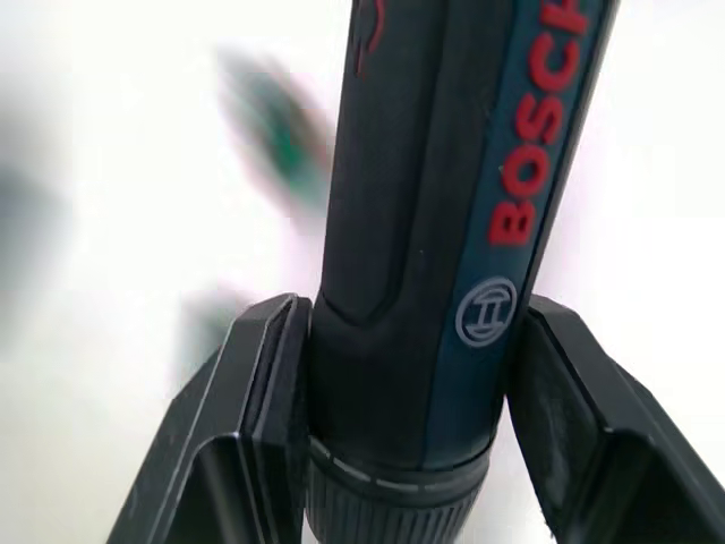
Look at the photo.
Question: need distance the spot at <351, 67> to the spot at <378, 366>
Give it in centimetres. A rough figure will do.
Answer: roughly 5 cm

Question: Quick one: depth of the spot at <254, 379>? Give it in centimetres. A rough figure will do.
Answer: roughly 6 cm

Question: In this photo, does the spot at <378, 366> lie less than 20 cm from the point the shot was taken from? Return a boolean.
Answer: true

Question: What is the direct line distance between the spot at <254, 379> and the spot at <586, 380>? Give it in centimetres. A rough figure will do.
Answer: roughly 5 cm

Question: How much distance separates the camera from the spot at <351, 67>? Give it in centimetres. A rough figure will do.
Answer: roughly 7 cm

Question: What's the camera depth reading for the spot at <434, 277>? Give it in centimetres. A rough figure will do.
Answer: roughly 6 cm

Question: Please tell me the depth of the spot at <485, 58> as seen from the camera. Give it in centimetres. A rough figure will do.
Answer: roughly 5 cm

